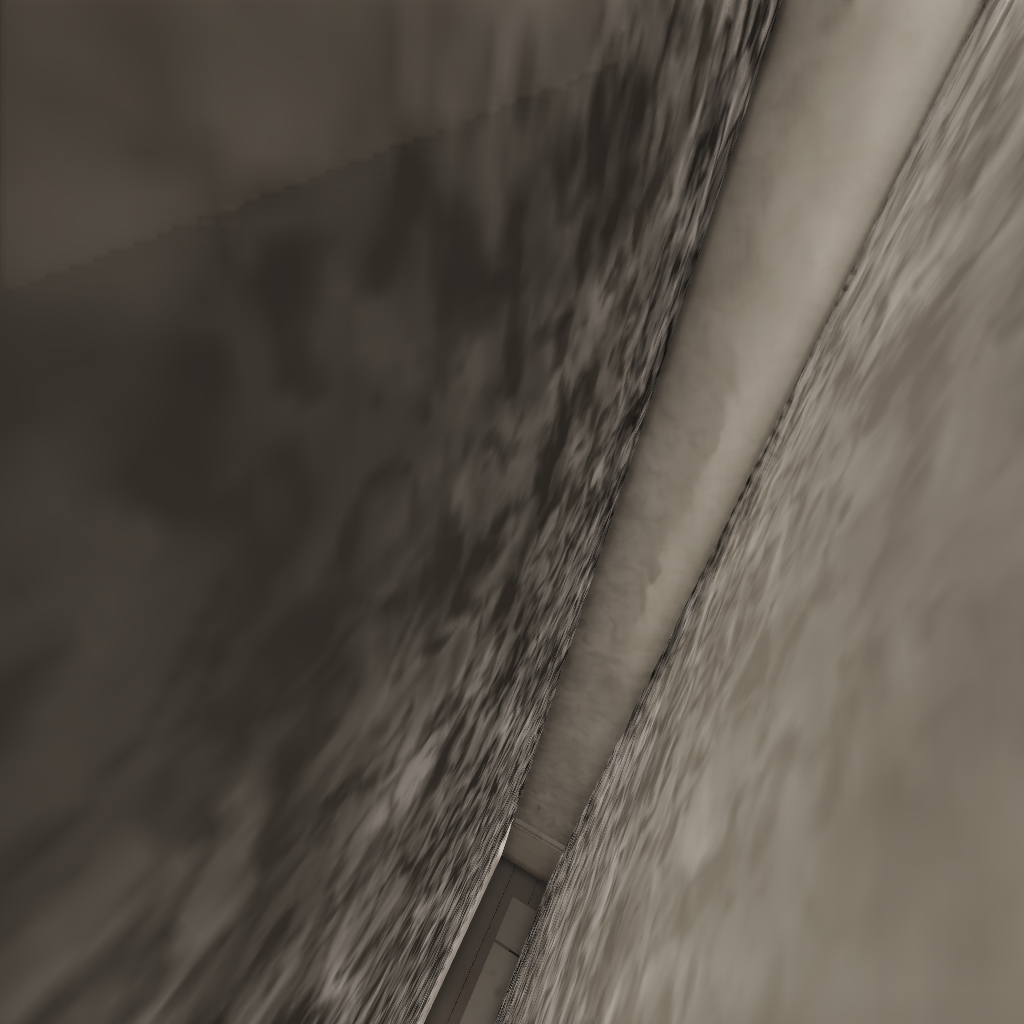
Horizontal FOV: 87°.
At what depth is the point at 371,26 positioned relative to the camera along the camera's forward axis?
0.079 metres

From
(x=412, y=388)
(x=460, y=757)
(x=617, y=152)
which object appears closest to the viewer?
(x=412, y=388)

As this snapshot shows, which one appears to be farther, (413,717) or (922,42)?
(922,42)

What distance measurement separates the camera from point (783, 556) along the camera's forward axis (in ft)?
0.836

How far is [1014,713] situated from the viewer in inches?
2.99

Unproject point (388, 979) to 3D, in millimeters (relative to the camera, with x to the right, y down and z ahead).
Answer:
(-100, 378, 431)

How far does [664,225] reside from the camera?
0.306 meters

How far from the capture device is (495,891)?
1204 millimetres

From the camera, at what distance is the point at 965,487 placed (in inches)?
4.52

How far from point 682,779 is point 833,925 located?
0.615 ft

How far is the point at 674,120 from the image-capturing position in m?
0.243

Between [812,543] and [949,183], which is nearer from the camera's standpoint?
[812,543]

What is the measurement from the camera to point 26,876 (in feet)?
0.264

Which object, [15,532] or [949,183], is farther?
[949,183]

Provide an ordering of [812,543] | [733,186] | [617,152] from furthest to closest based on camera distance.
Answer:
1. [733,186]
2. [812,543]
3. [617,152]

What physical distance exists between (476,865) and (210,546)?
84.1 centimetres

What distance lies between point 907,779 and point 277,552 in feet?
0.401

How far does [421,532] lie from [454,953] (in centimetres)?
125.4

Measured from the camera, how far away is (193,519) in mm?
84

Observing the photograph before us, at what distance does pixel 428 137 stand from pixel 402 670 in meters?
0.160

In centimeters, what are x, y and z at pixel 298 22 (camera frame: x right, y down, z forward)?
(-2.8, -6.3, 6.9)

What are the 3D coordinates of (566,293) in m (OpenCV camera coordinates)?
(0.020, -0.082, 0.200)
